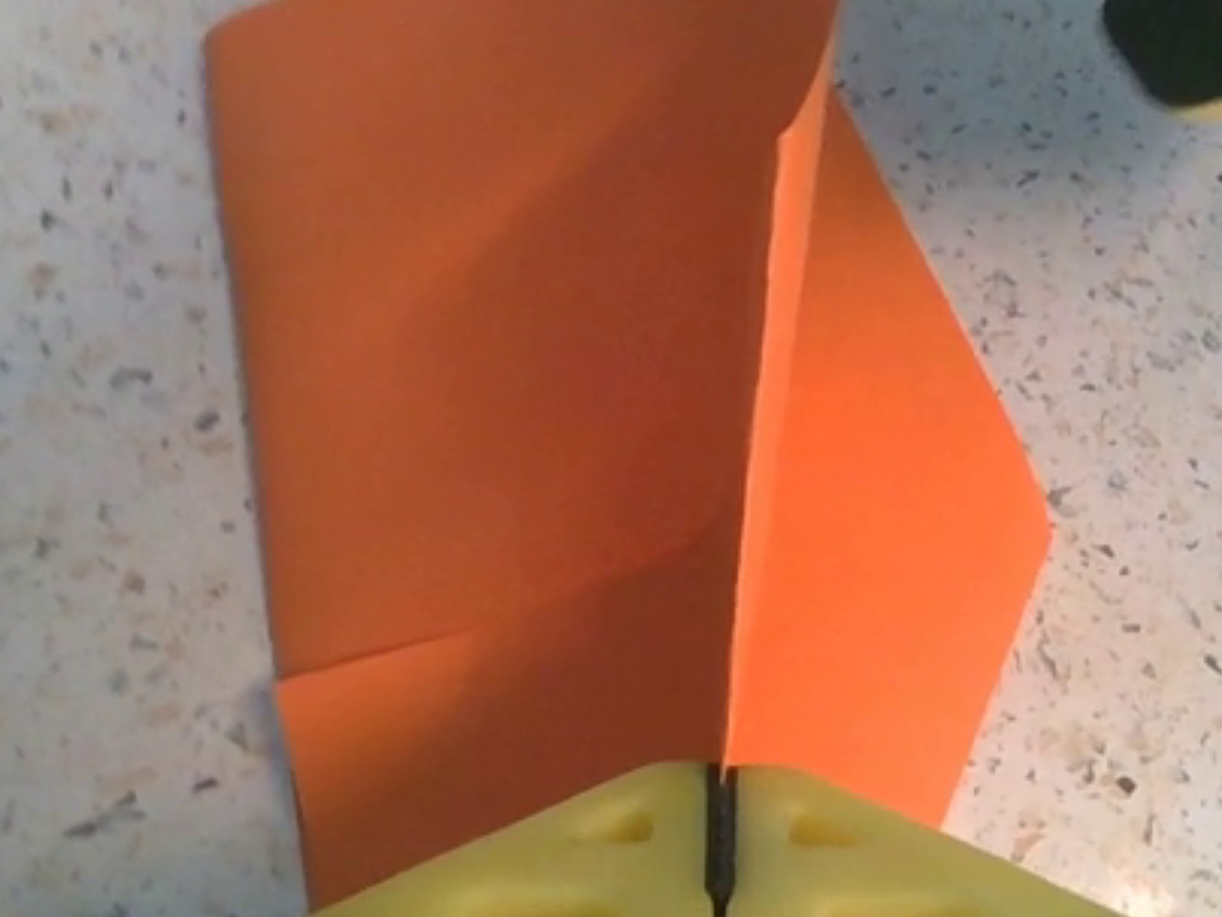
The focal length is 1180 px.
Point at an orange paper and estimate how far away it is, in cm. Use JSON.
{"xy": [642, 473], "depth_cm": 14.3}
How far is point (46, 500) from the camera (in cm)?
12.9
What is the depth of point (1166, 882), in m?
0.13
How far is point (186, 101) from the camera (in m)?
0.16
